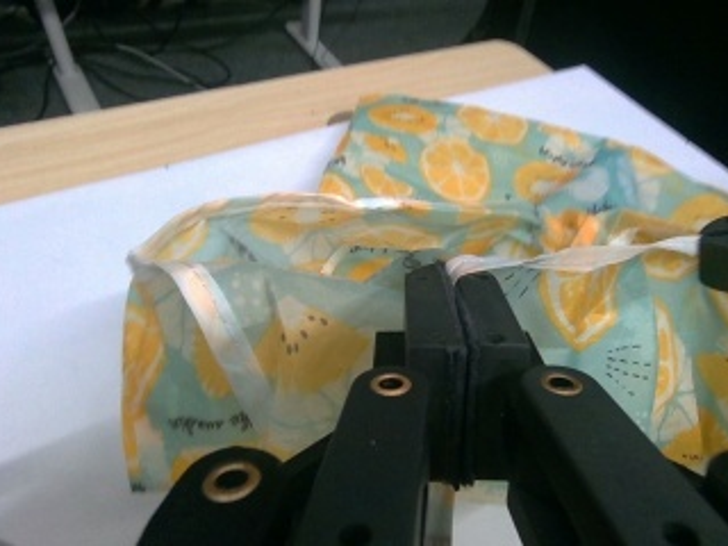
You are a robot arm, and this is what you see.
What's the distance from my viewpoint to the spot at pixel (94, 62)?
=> It's roughly 58.3 in from the lens.
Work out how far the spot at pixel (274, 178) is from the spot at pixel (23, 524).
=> Around 8.0 in, point to point.
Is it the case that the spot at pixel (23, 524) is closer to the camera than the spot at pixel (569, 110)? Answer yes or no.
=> yes
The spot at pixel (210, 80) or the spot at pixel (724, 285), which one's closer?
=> The spot at pixel (724, 285) is nearer the lens.
